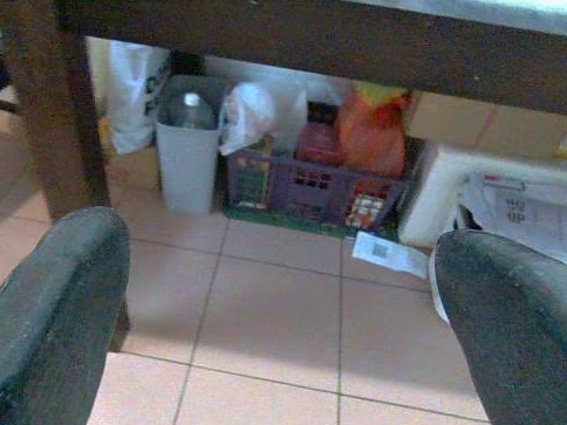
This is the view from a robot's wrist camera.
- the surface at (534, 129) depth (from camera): 0.954 meters
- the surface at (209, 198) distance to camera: 1.106 meters
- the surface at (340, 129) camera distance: 1.041 meters
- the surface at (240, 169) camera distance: 1.068 meters
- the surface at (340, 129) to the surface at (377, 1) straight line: 0.676 meters
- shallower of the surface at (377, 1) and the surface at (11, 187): the surface at (377, 1)
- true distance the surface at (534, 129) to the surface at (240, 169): 0.599 meters
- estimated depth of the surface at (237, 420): 0.817 meters
